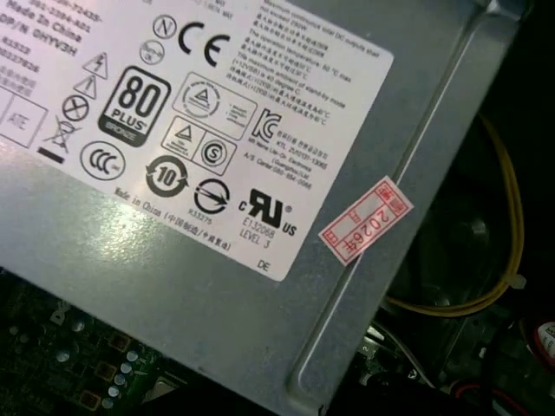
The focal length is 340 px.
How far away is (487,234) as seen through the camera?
20.9 cm

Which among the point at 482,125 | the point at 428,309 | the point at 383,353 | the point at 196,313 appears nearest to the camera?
the point at 196,313

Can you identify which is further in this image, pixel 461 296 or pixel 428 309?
pixel 461 296

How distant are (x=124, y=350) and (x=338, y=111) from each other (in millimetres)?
191

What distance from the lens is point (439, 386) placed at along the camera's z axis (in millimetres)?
187

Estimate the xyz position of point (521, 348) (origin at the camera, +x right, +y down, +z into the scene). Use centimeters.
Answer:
(14.5, 8.1, 20.1)

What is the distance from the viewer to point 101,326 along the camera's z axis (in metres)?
0.198

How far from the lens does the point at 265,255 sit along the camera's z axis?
0.187 feet

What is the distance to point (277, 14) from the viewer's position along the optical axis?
0.058 meters

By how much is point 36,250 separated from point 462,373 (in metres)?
0.227

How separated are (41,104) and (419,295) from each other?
20.8 cm

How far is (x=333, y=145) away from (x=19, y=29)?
57 millimetres

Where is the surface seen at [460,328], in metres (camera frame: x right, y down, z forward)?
(0.109, 0.070, 0.203)

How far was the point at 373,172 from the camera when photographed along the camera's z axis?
5.7 centimetres

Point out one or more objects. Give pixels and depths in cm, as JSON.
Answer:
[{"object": "power supply", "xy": [218, 200], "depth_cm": 5.7}]

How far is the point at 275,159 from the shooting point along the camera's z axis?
0.188ft

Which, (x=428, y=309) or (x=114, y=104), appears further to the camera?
(x=428, y=309)

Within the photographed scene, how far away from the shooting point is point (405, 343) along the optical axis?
192mm
